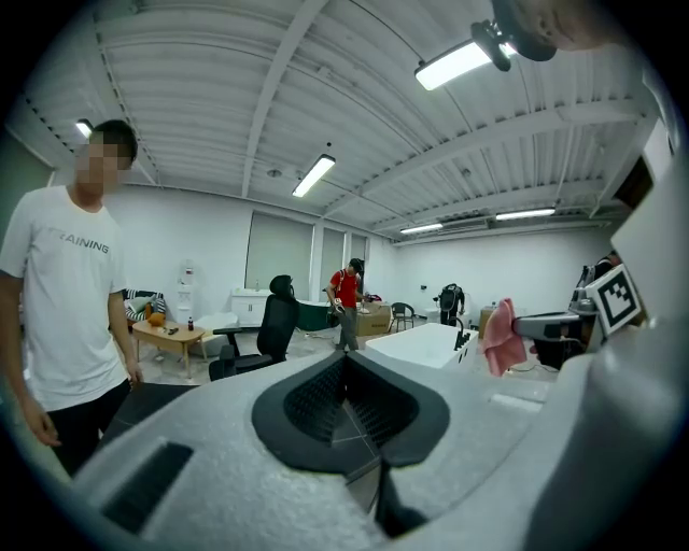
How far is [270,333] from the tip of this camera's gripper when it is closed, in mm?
1346

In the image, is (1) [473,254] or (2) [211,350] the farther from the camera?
(1) [473,254]

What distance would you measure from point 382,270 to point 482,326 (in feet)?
11.040

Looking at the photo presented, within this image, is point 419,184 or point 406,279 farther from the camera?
point 406,279

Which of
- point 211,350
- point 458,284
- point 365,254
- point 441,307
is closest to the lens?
point 211,350

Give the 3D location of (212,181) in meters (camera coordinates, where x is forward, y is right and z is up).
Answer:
(2.438, -2.583, 1.744)

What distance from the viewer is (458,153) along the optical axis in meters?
1.432

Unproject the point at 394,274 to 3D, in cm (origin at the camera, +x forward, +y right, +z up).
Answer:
(565.5, 179.5, -18.0)

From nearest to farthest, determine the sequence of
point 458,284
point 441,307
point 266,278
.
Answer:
point 441,307
point 266,278
point 458,284

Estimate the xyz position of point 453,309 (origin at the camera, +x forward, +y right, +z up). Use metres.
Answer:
(3.090, 2.373, -0.859)

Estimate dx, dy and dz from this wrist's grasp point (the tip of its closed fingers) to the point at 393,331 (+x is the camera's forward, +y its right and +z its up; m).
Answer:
(3.383, 1.115, -1.367)

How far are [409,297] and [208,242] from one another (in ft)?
18.912

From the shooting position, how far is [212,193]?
99.03 inches

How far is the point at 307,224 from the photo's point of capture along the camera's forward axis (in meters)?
4.105

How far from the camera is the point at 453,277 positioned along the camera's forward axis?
13.811ft

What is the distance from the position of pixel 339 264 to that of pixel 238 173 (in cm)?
325.4

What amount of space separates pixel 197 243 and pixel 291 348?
266.8 centimetres

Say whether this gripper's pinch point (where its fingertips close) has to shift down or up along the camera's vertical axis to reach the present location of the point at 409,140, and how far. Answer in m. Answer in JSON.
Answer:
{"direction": "up", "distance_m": 1.642}

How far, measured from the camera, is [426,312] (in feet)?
13.705

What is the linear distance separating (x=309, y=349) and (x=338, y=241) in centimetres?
303.8

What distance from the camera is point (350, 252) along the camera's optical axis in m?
4.807

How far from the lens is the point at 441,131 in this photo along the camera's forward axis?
1361mm

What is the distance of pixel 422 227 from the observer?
395.0 cm

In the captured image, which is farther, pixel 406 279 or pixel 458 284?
pixel 406 279

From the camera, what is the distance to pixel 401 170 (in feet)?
6.858

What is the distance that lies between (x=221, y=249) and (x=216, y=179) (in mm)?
1386

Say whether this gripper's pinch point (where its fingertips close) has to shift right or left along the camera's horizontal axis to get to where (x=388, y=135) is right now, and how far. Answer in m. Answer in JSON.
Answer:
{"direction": "right", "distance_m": 0.516}
